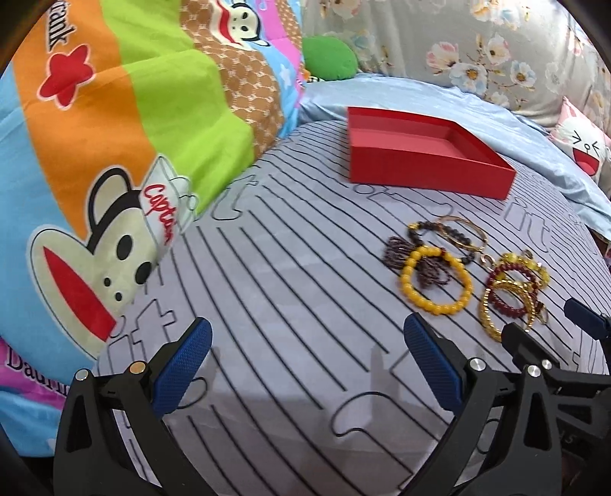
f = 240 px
Measure the straight-line distance from the spot at pixel x=245, y=65 to the spot at pixel x=130, y=213. (in centimeters)
Answer: 30.7 cm
distance from camera to the spot at pixel x=367, y=112, in centimeters?
Answer: 39.5 cm
How far away does the spot at pixel x=130, y=213 sit from the point where this was shot, in centimeters?
Answer: 19.4 cm
how far between the spot at pixel x=457, y=321 and the spot at pixel x=367, y=112
(in centimeters)
Answer: 40.9 cm
Distance from the spot at pixel x=388, y=78 to the spot at pixel x=440, y=92, in centimeters?
Answer: 26.6 cm
